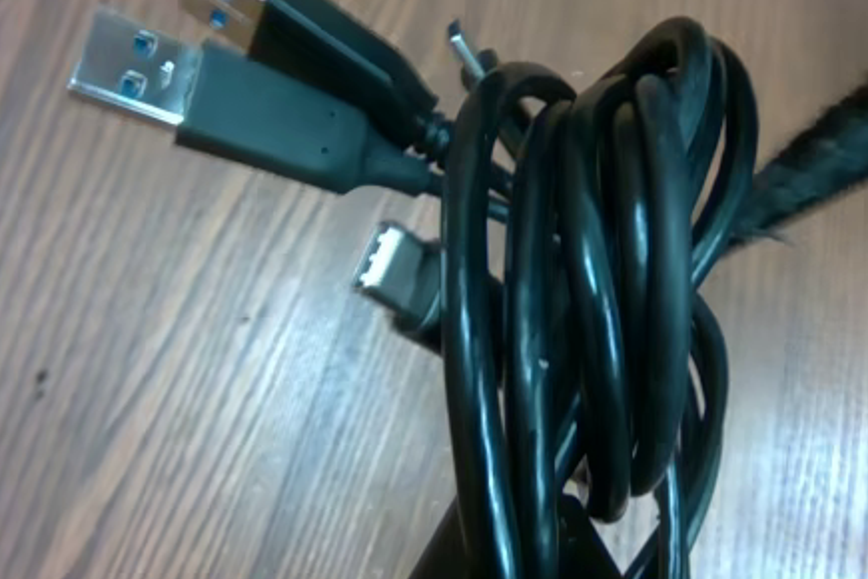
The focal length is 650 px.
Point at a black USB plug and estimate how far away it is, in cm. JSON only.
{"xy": [252, 116], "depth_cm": 9.1}
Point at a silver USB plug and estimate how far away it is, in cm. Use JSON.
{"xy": [136, 66], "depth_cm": 8.3}
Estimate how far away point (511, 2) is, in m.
0.337
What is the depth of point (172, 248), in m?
0.278
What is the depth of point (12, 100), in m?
0.285
